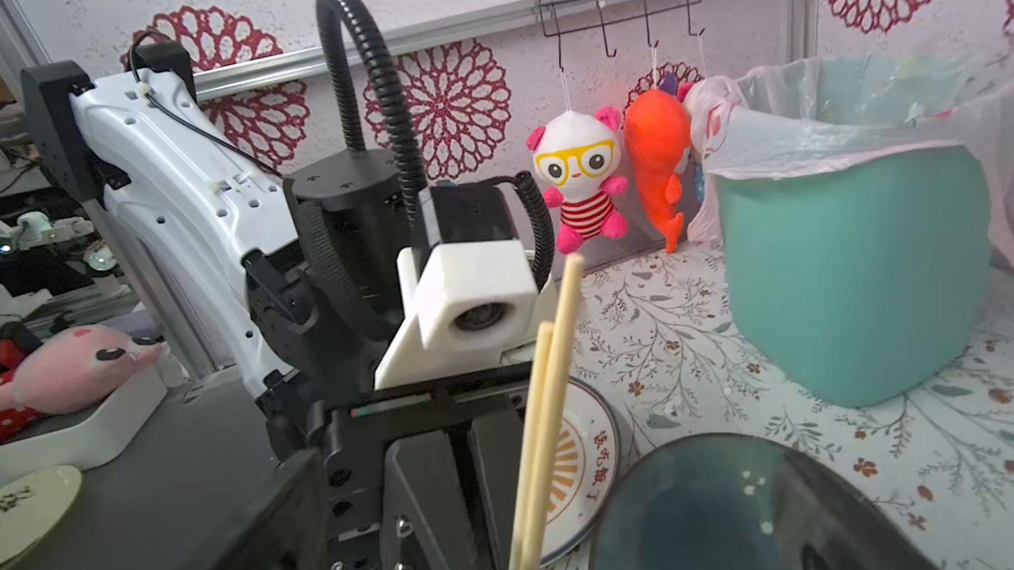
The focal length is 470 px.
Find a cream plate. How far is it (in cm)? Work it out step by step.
Pixel: (586, 445)
Endpoints: (573, 546), (597, 393)
Span in the image = sqrt((597 - 573)**2 + (546 - 393)**2) = 155 px
True span ~ 13.8 cm
Distance = focal length * true span / span in the image = 470 * 13.8 / 155 = 41.8 cm
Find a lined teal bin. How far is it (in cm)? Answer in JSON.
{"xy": [859, 251], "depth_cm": 35.7}
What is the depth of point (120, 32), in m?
0.553
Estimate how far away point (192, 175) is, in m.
0.305
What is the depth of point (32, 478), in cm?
54.4
